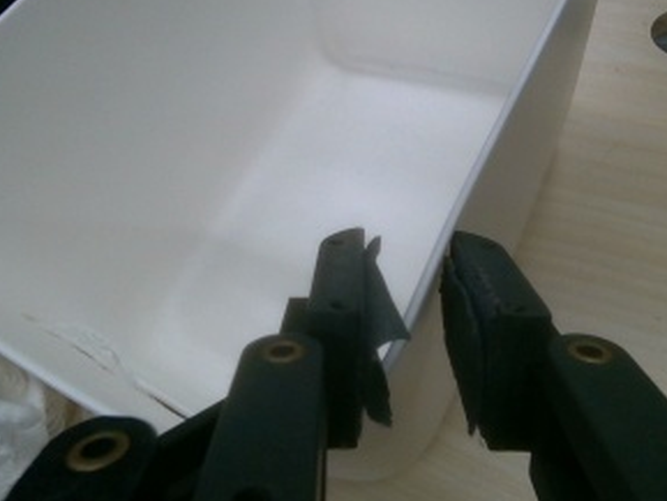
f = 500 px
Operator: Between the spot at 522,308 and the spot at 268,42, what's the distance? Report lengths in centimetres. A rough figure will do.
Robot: Approximately 27 centimetres.
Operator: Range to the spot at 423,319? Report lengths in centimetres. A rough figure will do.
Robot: Roughly 10 centimetres from the viewpoint.
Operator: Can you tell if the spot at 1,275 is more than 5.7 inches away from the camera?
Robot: yes
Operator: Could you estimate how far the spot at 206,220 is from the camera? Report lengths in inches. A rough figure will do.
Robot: 12 inches or so.
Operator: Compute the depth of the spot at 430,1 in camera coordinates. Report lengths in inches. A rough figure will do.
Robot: The spot at 430,1 sits about 11 inches away.
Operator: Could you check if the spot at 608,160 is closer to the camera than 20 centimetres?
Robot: no
